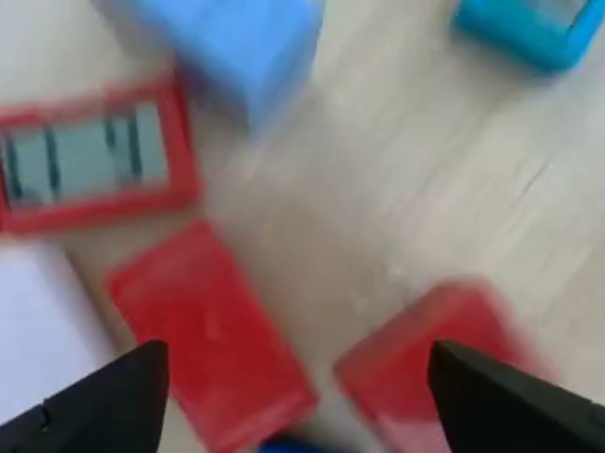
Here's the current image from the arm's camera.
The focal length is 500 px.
> Depth reading at the light blue block at x=231, y=45?
approx. 102 mm
> In the left-right direction, how far is the light blue block at x=231, y=45 from the fingers?
left 16 mm
> Where is the light blue block at x=231, y=45 vertically relative to where my hand is pointing, in the wrist camera image?
up 65 mm
